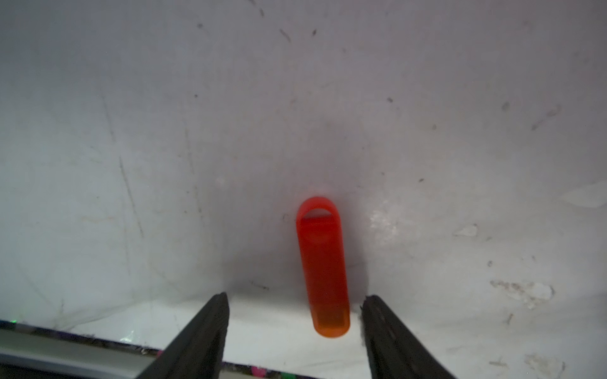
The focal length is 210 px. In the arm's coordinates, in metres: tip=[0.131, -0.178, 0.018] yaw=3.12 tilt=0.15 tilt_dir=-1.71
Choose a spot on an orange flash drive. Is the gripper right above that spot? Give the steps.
Orange flash drive: pixel (323, 268)
Going straight down, the gripper lands at: (299, 296)
Error right in the picture ~ 0.010 m
Error up in the picture ~ 0.021 m
Picture right, in the arm's axes = (cos(yaw), sin(yaw)) = (cos(3.12), sin(3.12)) = (-1.000, 0.022)
Picture up, in the arm's axes = (-sin(yaw), cos(yaw)) = (-0.022, -1.000)
Move = error right * picture right + error up * picture up = 0.010 * (-1.000, 0.022) + 0.021 * (-0.022, -1.000) = (-0.010, -0.021) m
Target = tip + move = (0.131, -0.178) + (-0.010, -0.021) = (0.121, -0.199) m
Length of the move = sqrt((-0.010)**2 + (-0.021)**2) = 0.023 m
Lined up (within 0.02 m)? 0.023 >= 0.02, so no
